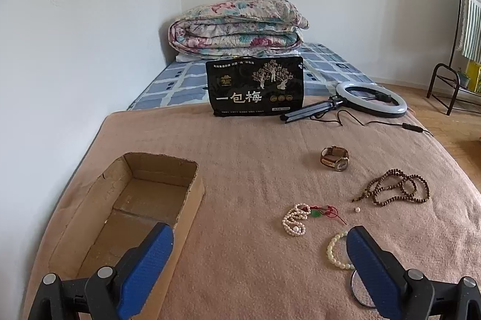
The span of the black snack bag along its longest direction is 0.241 m.
Comparing how far the pink blanket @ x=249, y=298 and the black snack bag are from the camera, the farther is the black snack bag.
The loose pearl has a depth from the camera of 0.333 m.
